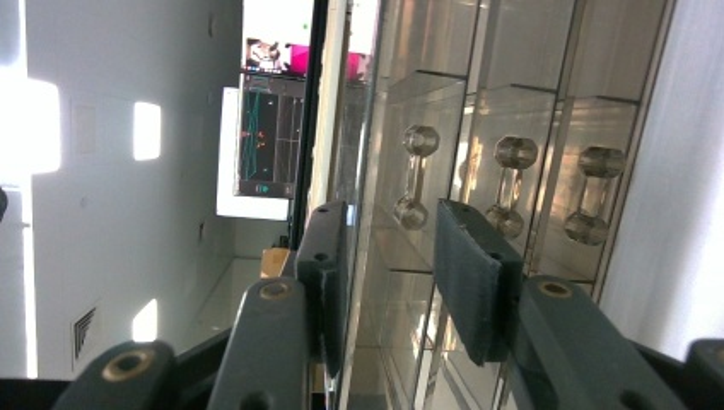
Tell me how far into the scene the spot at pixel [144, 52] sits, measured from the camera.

2.65 m

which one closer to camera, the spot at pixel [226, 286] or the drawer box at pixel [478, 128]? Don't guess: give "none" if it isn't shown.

The drawer box at pixel [478, 128]

